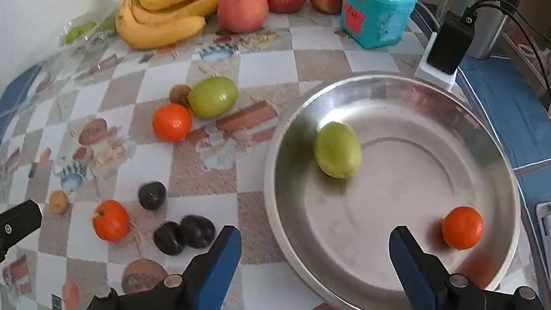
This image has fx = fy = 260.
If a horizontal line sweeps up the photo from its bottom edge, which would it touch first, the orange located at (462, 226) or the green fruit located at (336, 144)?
the orange

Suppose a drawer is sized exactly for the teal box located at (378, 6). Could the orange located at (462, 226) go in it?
yes

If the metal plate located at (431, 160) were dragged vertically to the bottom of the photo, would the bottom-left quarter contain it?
no

